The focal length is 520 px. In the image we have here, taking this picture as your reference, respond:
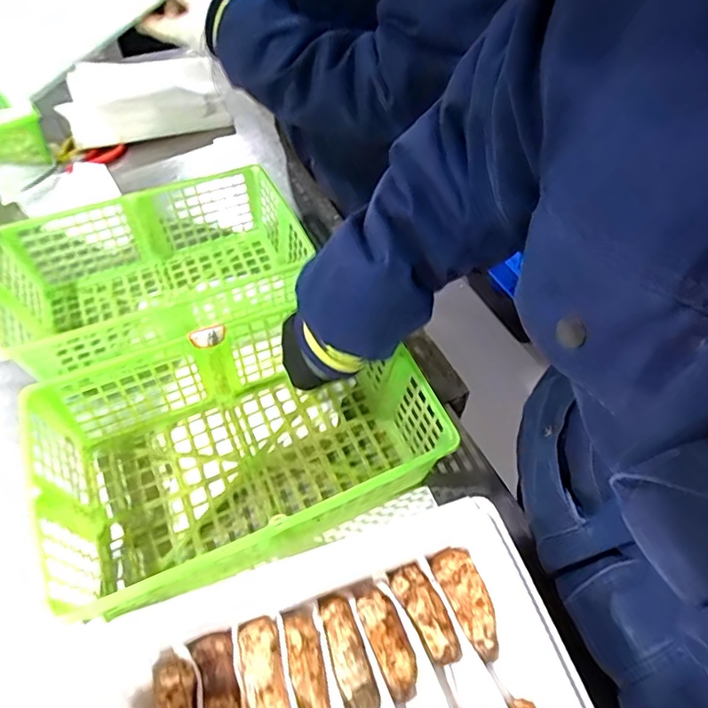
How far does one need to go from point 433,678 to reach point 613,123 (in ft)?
1.209

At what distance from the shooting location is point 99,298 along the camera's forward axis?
0.671 m

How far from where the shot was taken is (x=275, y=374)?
0.598m

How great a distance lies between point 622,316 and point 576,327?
18mm

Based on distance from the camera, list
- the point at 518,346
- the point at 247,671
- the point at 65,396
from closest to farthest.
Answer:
1. the point at 247,671
2. the point at 65,396
3. the point at 518,346

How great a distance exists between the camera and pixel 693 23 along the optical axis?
0.157 meters

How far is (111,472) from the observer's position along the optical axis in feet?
1.742

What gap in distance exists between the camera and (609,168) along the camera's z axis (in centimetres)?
18.6

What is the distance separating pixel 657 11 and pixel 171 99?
2.968ft

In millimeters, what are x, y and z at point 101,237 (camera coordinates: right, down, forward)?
(-324, -150, 663)

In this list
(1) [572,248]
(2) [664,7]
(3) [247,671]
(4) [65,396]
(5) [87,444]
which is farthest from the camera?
(5) [87,444]

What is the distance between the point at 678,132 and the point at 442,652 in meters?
0.350

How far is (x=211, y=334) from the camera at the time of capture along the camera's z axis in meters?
0.509

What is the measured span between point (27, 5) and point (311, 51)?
443 millimetres

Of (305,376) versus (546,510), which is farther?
(305,376)

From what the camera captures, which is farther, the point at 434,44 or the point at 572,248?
the point at 434,44

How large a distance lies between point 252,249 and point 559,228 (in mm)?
583

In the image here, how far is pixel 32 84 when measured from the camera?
896 mm

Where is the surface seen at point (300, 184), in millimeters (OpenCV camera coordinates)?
(-87, -277, 835)

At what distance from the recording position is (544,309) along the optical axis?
222 mm

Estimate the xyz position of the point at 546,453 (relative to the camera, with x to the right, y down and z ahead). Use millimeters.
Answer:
(147, 75, 392)

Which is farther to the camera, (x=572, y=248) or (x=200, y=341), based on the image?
(x=200, y=341)

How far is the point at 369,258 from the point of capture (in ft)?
1.346
